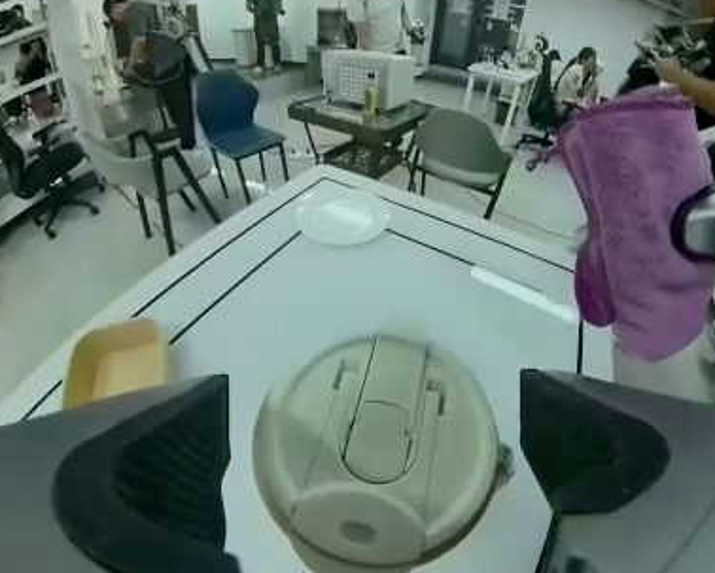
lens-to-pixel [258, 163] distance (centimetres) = 226
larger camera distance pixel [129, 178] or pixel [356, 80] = pixel [356, 80]
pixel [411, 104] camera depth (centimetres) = 152
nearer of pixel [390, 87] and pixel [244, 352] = pixel [244, 352]
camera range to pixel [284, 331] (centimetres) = 36
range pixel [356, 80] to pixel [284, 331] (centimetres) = 153
